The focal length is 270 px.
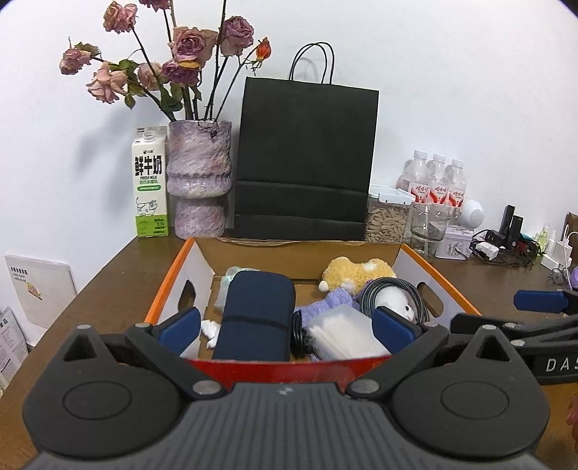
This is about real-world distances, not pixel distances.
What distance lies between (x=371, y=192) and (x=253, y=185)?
0.232 meters

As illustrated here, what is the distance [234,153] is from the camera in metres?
0.539

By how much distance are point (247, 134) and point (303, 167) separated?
12.0cm

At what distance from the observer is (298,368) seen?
177 mm

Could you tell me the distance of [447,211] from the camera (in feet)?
1.922

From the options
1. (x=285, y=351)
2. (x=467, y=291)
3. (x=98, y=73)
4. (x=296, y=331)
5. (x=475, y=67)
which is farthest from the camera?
(x=475, y=67)

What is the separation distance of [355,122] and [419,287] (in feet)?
1.011

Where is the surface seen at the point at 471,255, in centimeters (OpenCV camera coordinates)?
(47.5, 3.4, 57.3)

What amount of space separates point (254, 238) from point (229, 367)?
366 millimetres

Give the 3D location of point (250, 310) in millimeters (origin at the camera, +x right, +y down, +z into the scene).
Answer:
(-35, 67, 257)

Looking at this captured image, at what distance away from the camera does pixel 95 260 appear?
65.1cm

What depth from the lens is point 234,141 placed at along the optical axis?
21.28 inches

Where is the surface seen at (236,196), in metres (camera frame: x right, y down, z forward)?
(-0.094, -0.084, 0.495)

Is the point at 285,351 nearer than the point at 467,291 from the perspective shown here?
Yes

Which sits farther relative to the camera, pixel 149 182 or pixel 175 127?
pixel 149 182

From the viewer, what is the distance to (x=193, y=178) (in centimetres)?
46.4

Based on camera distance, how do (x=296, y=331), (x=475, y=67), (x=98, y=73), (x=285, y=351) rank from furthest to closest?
(x=475, y=67) → (x=98, y=73) → (x=296, y=331) → (x=285, y=351)

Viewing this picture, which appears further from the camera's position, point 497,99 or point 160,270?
point 497,99

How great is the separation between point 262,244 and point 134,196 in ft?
1.029

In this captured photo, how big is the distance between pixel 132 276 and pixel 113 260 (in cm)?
7.9

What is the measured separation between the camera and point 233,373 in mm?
174

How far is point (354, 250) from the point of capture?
40.0 centimetres

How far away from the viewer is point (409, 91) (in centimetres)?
52.3
